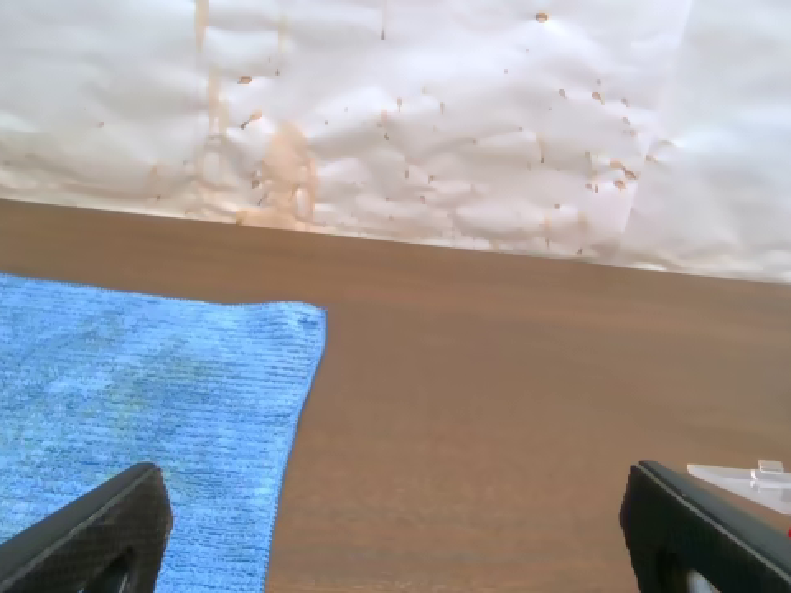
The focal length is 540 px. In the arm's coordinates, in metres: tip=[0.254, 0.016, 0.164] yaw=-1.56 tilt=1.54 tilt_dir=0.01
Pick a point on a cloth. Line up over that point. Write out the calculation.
Cloth: at (83, 396)
Where the gripper would land: below the picture
Gap right in the picture ≈ -0.188 m
Gap up in the picture ≈ 0.190 m
Picture right, in the arm's axes = (cos(yaw), sin(yaw)) = (cos(-1.56), sin(-1.56)) = (0.011, -1.000)
Picture up, in the arm's axes = (-sin(yaw), cos(yaw)) = (1.000, 0.011)
Move = gap right × picture right + gap up × picture up = -0.188 × (0.011, -1.000) + 0.190 × (1.000, 0.011) = (0.188, 0.190) m
Goal = tip + move = (0.254, 0.016) + (0.188, 0.190) = (0.442, 0.206) m
Distance to move = √(0.188² + 0.190²) = 0.267 m
Already lined up (within 0.02 m)? 0.267 ≥ 0.02, so no
